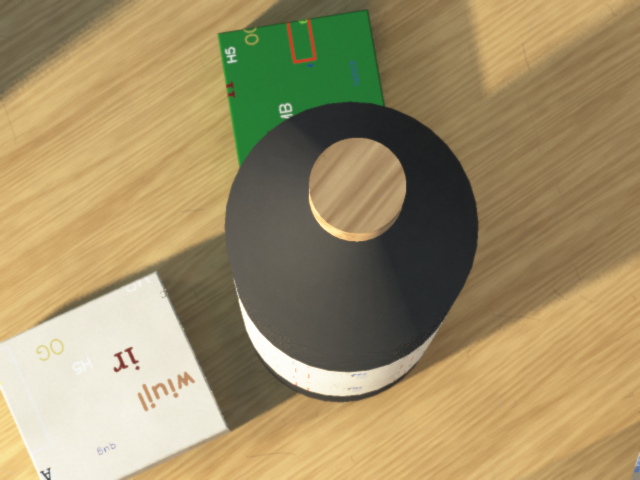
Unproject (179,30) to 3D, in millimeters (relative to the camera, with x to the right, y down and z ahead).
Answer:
(-66, -98, 959)

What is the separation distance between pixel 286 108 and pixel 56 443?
0.181 meters

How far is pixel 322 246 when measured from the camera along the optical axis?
25.94 inches

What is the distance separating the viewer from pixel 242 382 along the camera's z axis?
3.063ft

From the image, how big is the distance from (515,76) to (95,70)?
0.196m

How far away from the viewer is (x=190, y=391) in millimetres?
906

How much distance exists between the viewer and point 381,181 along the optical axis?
0.632m

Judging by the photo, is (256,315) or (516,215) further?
(516,215)

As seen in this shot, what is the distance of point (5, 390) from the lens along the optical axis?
90.5 centimetres

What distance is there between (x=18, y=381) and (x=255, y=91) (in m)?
0.167

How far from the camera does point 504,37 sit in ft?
3.147

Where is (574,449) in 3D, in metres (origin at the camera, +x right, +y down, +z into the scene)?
(0.115, 0.095, 0.930)

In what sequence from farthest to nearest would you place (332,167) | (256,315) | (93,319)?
1. (93,319)
2. (256,315)
3. (332,167)

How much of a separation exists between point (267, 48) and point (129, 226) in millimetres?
104

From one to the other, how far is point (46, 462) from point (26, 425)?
0.061ft

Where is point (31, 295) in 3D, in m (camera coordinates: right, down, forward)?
(-0.132, 0.025, 0.939)

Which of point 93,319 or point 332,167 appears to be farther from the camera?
point 93,319

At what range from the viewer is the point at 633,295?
94.1 centimetres

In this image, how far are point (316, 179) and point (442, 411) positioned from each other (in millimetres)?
321

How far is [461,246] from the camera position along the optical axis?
0.698 metres

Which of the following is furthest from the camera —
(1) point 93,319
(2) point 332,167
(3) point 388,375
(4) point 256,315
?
(1) point 93,319

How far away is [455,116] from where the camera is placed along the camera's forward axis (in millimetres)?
953
